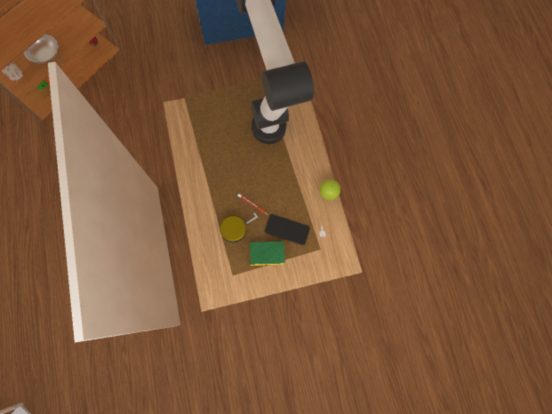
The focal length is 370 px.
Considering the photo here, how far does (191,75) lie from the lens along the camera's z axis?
2330 millimetres

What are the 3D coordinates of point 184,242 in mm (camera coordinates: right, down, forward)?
(-500, 192, 2044)

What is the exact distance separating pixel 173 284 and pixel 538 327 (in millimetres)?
1958

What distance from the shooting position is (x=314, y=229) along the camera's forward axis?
4.065ft

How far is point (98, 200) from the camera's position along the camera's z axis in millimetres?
1155

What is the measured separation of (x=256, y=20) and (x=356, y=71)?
1.56 meters

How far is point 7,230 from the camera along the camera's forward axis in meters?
2.02

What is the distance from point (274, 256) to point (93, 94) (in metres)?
1.75

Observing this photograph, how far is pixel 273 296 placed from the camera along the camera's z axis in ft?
6.51

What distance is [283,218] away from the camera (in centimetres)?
123.6

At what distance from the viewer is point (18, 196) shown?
2074 mm

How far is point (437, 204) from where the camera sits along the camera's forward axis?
2164 mm

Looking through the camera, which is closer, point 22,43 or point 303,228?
point 303,228

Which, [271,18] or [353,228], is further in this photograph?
[353,228]

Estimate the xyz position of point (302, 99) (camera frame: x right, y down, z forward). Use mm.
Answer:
(63, -254, 883)

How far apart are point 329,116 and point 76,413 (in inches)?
81.57

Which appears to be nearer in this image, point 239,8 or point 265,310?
point 239,8
